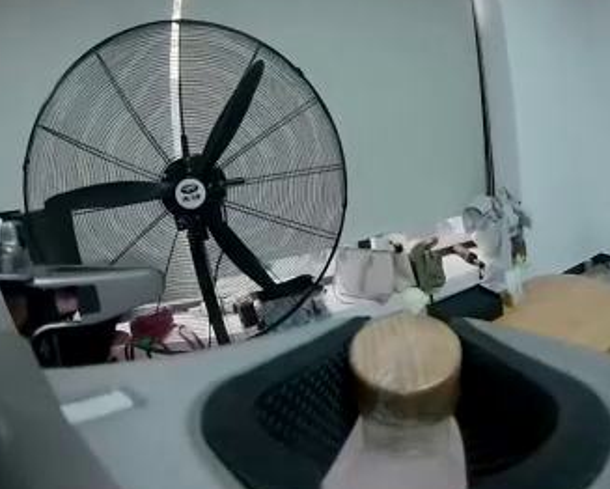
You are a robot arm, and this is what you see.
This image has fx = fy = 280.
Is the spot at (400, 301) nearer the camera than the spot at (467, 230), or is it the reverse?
the spot at (400, 301)
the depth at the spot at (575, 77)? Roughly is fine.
approx. 1.0 m
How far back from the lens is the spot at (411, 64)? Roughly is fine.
approx. 1.3 m
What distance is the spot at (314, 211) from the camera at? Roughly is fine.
approx. 0.8 m
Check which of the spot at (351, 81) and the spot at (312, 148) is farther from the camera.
the spot at (351, 81)
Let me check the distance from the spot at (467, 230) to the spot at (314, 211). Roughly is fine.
approx. 1.2 m
